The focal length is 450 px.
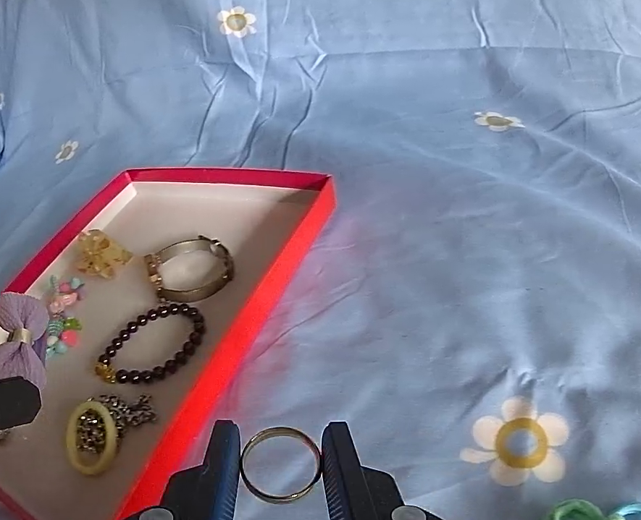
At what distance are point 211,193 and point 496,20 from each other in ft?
1.196

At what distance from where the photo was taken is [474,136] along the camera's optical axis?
1.201 ft

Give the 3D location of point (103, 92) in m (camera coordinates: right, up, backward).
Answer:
(-0.315, 0.263, -0.580)

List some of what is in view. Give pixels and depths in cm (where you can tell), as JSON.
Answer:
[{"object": "metal ring", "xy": [279, 465]}, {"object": "blue bedspread", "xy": [412, 113], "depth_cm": 41.7}]

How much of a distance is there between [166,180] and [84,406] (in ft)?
0.769

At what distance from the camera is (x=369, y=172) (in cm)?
34.7

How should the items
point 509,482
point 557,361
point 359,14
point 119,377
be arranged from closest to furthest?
point 509,482 < point 557,361 < point 119,377 < point 359,14

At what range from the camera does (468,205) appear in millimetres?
294

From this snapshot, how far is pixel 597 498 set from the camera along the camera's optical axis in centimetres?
13.8

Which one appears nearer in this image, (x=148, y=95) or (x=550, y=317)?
(x=550, y=317)

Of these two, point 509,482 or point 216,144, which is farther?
point 216,144

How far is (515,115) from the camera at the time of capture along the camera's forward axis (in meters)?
0.389

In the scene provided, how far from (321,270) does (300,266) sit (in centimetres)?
1.5

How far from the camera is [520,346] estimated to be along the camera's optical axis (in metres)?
0.209

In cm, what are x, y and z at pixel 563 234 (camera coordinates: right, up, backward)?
(15.2, 2.0, -25.1)

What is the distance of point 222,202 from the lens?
1.202 ft

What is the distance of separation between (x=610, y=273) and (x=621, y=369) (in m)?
0.065

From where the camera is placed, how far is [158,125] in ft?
1.783
